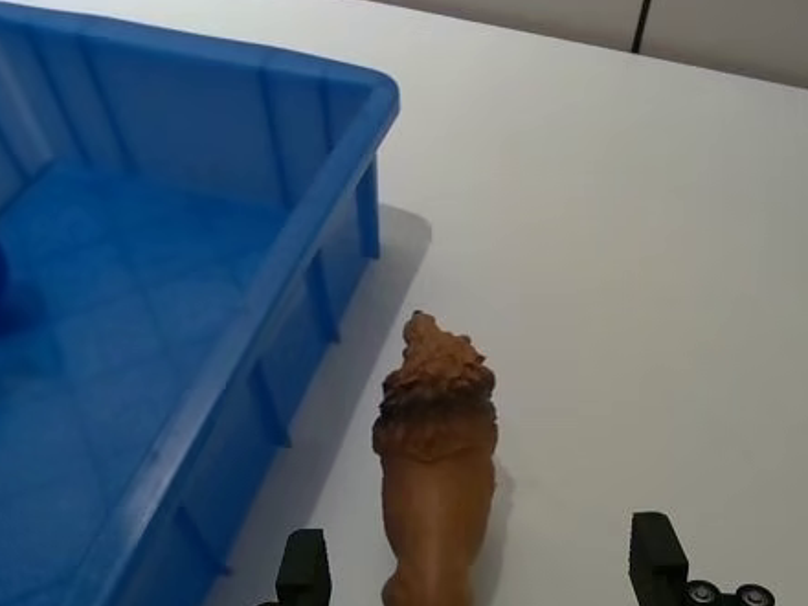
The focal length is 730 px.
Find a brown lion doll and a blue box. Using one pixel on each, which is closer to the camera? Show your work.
Brown lion doll: at (434, 434), depth ≈ 18.5 cm
Blue box: at (173, 184), depth ≈ 31.7 cm
Comparison: 18.5 < 31.7
Answer: brown lion doll
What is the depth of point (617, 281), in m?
0.305
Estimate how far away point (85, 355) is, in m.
0.265
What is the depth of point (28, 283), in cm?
28.4
